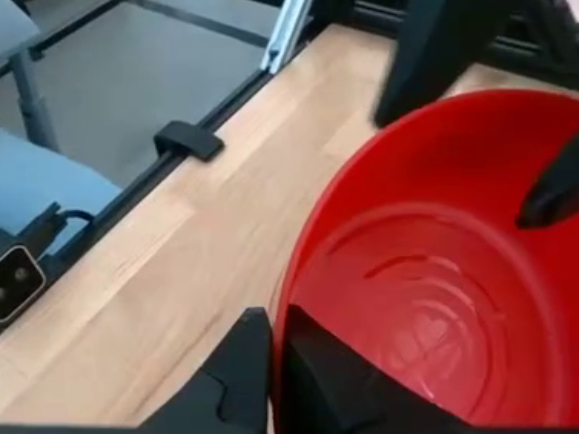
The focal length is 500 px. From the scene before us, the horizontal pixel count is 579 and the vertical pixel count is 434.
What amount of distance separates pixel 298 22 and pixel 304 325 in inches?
18.78

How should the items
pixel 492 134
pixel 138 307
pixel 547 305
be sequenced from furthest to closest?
pixel 138 307
pixel 547 305
pixel 492 134

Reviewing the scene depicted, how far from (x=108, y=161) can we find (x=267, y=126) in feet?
4.65

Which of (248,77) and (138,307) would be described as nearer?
(138,307)

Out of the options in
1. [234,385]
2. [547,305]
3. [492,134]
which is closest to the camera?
[234,385]

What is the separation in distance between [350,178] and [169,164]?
0.32 metres

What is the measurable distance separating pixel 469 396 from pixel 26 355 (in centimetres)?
27.0

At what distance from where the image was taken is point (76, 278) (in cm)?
33.7

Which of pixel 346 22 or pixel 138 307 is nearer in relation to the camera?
pixel 138 307

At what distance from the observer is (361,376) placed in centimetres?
7.2

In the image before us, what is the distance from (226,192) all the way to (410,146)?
280mm

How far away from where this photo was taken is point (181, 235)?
0.37 meters

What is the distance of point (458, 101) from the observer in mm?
125

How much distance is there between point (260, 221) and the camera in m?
0.38

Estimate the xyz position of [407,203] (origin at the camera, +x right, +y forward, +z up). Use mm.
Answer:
(32, 145, 4)

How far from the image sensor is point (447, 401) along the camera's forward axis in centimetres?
14.2

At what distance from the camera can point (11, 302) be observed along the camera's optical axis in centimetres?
29.9

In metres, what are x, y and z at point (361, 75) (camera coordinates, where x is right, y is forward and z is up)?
(0.068, 0.508, 0.138)

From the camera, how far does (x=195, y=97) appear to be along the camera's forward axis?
197.6 centimetres

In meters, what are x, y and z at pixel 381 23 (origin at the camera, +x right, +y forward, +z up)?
(0.094, 0.552, 0.204)

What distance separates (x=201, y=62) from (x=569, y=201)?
2.19 m

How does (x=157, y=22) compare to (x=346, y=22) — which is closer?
(x=346, y=22)

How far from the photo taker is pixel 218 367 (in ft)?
0.24
